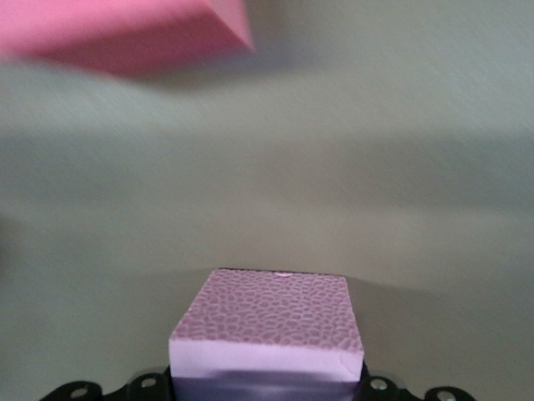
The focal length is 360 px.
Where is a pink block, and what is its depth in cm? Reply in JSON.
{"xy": [252, 322], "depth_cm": 11.6}
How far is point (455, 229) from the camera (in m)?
0.155
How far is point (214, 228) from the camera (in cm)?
16.2
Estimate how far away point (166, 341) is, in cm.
18.0
